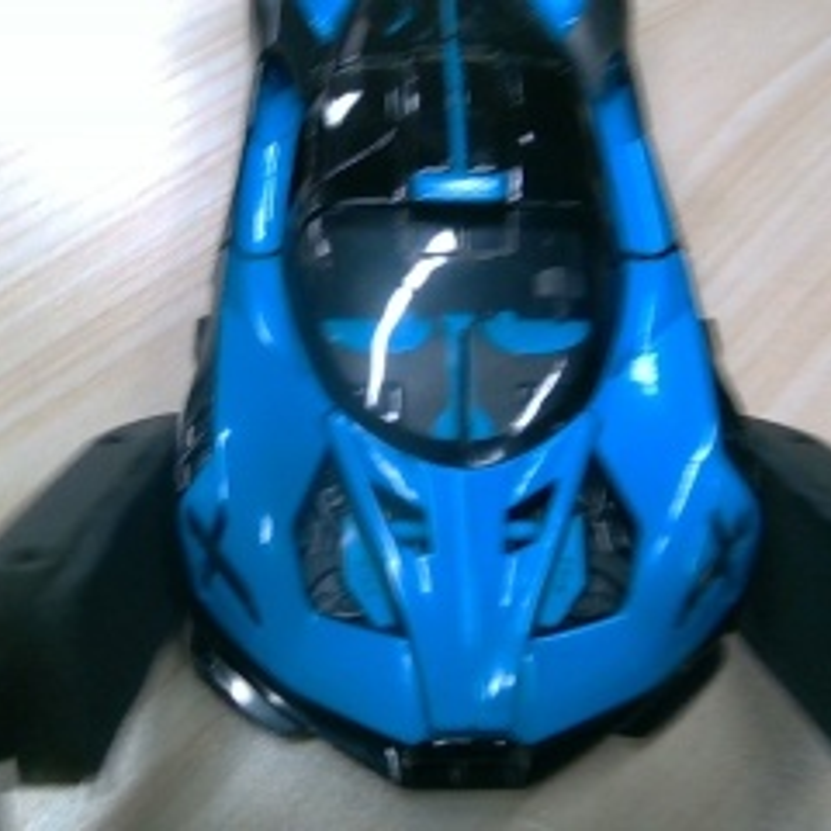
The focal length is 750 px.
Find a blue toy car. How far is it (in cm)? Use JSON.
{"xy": [469, 507], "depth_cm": 7.5}
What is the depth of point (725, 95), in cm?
15.5
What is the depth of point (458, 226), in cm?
8.5
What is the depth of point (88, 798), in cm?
9.0
